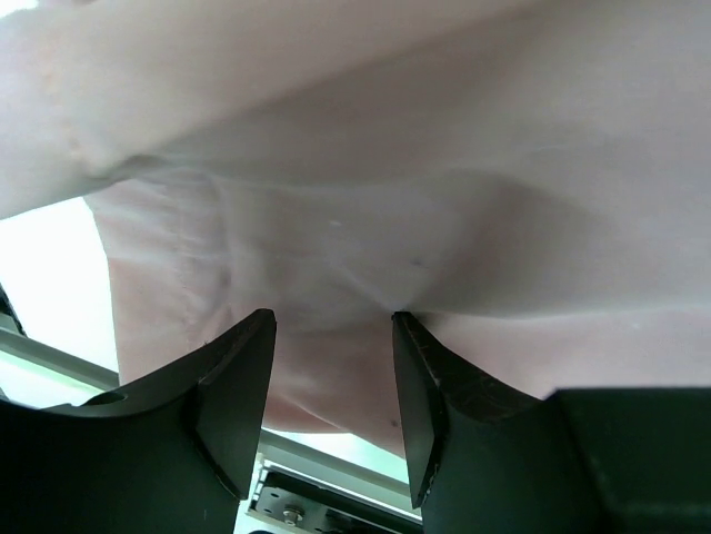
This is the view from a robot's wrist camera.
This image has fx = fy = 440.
### How far apart are the point at (366, 88) and the point at (576, 43) in real space, point to point (inches)?
Close to 1.7in.

### I'd like the distance from the camera to the point at (681, 236). Report lengths in inches.
Maybe 3.9in.

### Along the viewing direction, how far away is the point at (397, 335) (inches)?
I'd estimate 5.1in.

### How far away from the viewer does the point at (576, 43) sit (inches)?
Close to 3.4in.

### What's the camera depth reading for the point at (368, 285) (inches)?
It's about 5.4in away.

### Please tell me the depth of the point at (351, 260) as seen from the camera. Report lengths in inches.
The depth is 5.2in.

